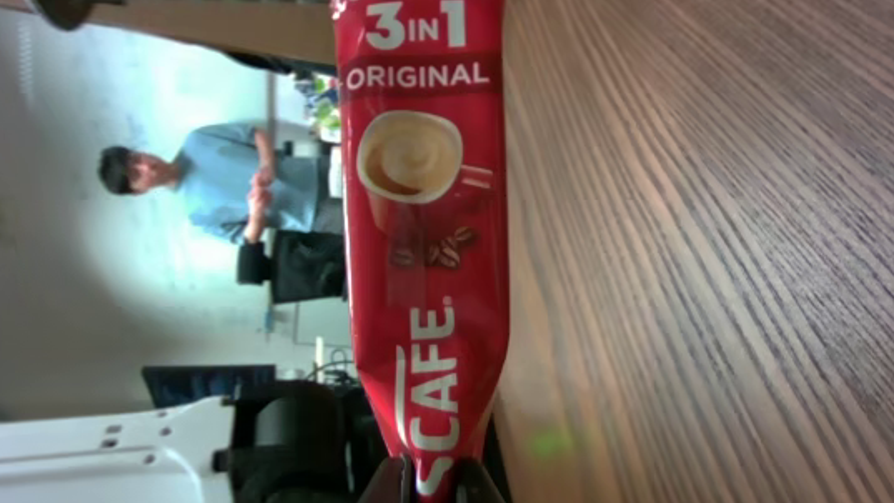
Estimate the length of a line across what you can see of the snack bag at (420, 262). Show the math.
True size ≈ 2.6 cm
Edge pixels: (348, 264), (506, 261)
Apparent size = √((506 − 348)² + (264 − 261)²) = 158 px
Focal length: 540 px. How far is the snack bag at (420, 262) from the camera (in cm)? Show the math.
Distance from the camera = focal length × true size / apparent size = 540 × 2.6 / 158 = 8.9 cm
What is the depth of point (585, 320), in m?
0.262
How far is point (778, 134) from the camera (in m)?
0.160
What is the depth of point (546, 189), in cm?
30.5
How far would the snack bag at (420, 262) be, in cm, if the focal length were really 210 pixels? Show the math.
Distance from the camera = focal length × true size / apparent size = 210 × 2.6 / 158 = 3.5 cm
